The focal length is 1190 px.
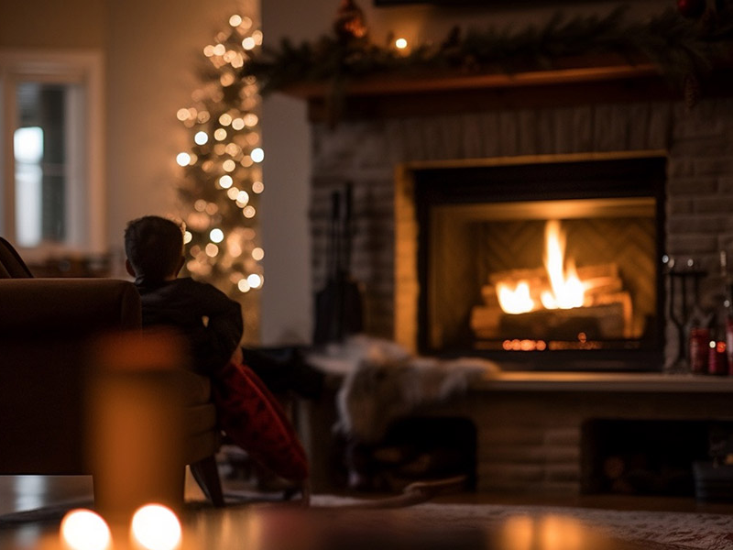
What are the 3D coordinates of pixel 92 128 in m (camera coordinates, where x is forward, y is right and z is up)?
(7.68, -1.76, 0.94)

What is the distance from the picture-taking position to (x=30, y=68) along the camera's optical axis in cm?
759

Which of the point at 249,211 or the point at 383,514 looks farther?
the point at 249,211

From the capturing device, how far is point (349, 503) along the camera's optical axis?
3.63m

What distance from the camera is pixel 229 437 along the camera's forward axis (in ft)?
11.2

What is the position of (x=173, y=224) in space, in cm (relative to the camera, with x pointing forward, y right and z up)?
(311, -50, 13)

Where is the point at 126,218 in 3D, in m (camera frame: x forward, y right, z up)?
(7.64, -1.54, 0.36)

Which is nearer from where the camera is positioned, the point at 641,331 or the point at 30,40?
the point at 641,331

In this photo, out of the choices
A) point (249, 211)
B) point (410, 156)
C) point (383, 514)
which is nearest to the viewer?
point (383, 514)

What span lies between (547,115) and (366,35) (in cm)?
73

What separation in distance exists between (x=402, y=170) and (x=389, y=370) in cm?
87

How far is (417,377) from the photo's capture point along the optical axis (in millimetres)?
3965

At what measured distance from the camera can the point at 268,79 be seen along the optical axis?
4316 millimetres

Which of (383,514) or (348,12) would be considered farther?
(348,12)

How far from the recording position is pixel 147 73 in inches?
302

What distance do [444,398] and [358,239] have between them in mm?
804

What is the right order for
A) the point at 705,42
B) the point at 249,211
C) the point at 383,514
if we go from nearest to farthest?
the point at 383,514
the point at 705,42
the point at 249,211

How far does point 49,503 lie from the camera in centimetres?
362

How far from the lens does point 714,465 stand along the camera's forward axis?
3768 millimetres

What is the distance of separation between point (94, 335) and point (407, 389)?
143cm

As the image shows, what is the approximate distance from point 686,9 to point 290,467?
1.96 meters

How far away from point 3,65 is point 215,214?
66.6 inches

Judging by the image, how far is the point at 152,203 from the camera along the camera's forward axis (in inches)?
299
